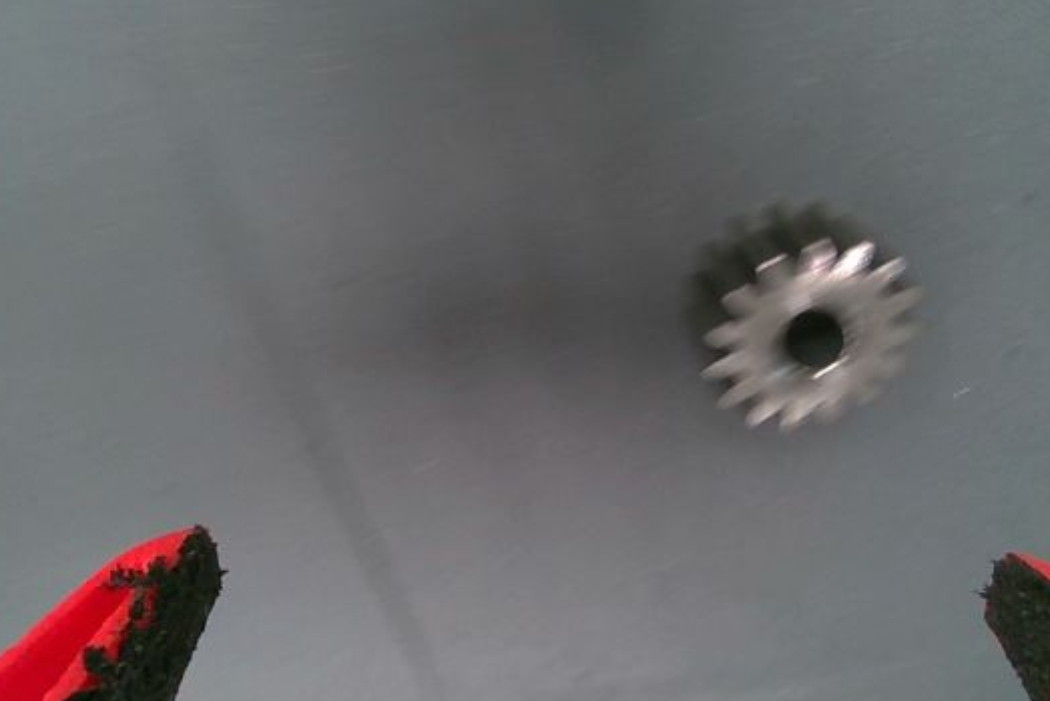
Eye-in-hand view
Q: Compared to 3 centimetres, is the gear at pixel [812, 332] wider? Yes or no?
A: Yes
